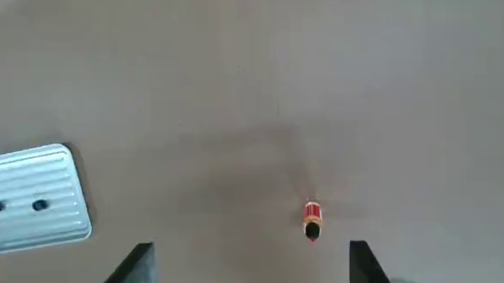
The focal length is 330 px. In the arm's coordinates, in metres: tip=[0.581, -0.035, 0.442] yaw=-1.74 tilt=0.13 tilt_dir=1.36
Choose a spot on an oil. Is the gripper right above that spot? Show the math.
Oil: at (312, 222)
Spot straight below the gripper: (300, 132)
Gap right in the picture ≈ 0.022 m
Gap up in the picture ≈ -0.134 m
Picture right, in the arm's axes = (cos(yaw), sin(yaw)) = (cos(-1.74), sin(-1.74)) = (-0.168, -0.986)
Picture up, in the arm's axes = (-sin(yaw), cos(yaw)) = (0.986, -0.168)
Move = gap right × picture right + gap up × picture up = 0.022 × (-0.168, -0.986) + (-0.134) × (0.986, -0.168) = (-0.136, 0.001) m
Goal = tip + move = (0.581, -0.035) + (-0.136, 0.001) = (0.445, -0.034) m
Distance to move = √((-0.136)² + 0.001²) = 0.136 m
Lined up (within 0.02 m)? 0.136 ≥ 0.02, so no
